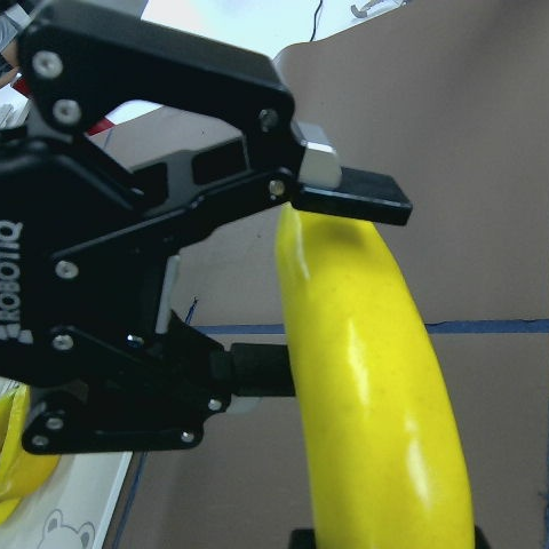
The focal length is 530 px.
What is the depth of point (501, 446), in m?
0.346
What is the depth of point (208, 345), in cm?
18.3
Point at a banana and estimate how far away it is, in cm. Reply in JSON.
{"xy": [388, 475], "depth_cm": 11.6}
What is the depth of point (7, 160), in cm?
12.2
